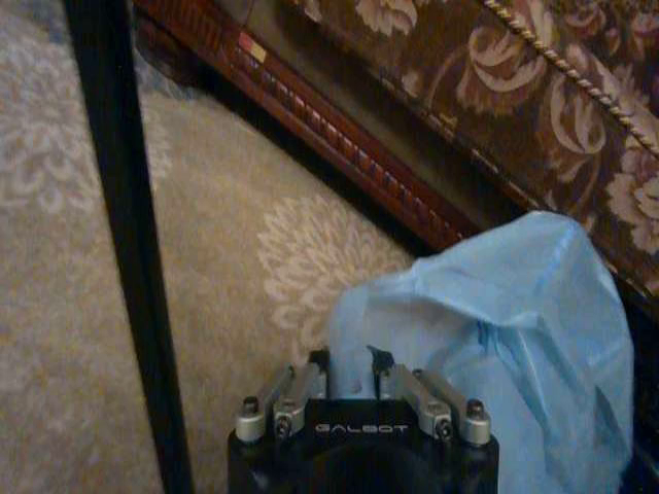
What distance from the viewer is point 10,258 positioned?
0.358m

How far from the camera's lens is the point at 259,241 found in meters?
0.595

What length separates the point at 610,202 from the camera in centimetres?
61.8

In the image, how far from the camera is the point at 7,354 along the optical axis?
12.22 inches

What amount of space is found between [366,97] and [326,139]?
0.105 metres

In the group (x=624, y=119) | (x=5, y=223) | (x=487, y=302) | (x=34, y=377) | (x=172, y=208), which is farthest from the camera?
(x=624, y=119)

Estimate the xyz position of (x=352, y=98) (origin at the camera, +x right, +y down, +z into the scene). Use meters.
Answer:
(0.036, -0.236, 0.691)

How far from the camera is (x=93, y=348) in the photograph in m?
0.351

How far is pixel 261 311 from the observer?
0.506 metres

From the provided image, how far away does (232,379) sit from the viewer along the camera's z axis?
16.55 inches

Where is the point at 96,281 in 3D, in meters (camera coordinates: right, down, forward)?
(-0.284, 0.027, 0.395)

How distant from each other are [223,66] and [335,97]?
23.4cm

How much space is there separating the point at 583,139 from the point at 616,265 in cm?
21.5

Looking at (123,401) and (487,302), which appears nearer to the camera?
(487,302)

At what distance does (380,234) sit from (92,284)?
619 millimetres

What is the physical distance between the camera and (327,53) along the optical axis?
26.08 inches
